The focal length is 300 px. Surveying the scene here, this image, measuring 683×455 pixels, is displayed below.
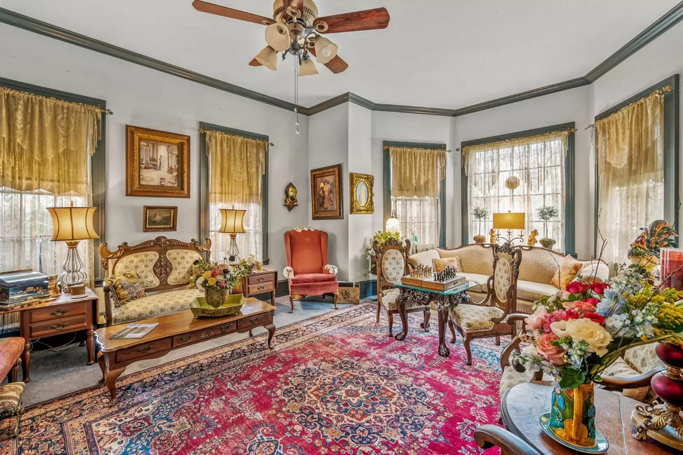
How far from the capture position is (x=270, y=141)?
550cm

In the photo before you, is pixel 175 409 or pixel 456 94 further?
pixel 456 94

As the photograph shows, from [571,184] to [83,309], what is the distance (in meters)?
6.70

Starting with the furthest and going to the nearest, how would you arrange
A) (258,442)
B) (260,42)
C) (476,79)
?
(476,79) > (260,42) > (258,442)

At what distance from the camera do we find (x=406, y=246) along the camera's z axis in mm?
4488

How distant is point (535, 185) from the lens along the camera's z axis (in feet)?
17.3

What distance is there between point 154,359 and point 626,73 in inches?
256

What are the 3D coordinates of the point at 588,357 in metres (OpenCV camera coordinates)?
(0.85, 0.45, 1.05)

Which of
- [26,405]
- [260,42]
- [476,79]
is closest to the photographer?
[26,405]

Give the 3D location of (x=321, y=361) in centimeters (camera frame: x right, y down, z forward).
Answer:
(-20, 135, 305)

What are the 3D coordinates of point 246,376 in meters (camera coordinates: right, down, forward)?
(-0.87, 1.36, 2.78)

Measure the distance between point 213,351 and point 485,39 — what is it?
15.7ft

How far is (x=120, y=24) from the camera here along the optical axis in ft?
11.0

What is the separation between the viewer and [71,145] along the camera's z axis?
139 inches

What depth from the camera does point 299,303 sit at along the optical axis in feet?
17.3

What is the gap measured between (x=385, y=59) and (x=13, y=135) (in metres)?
4.38

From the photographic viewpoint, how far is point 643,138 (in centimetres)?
355

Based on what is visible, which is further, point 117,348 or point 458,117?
point 458,117

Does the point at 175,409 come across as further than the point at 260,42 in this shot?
No

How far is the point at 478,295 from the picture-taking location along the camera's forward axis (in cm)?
483

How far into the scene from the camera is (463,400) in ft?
7.88

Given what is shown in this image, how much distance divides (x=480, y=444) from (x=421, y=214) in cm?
507

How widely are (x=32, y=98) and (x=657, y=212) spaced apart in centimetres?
703
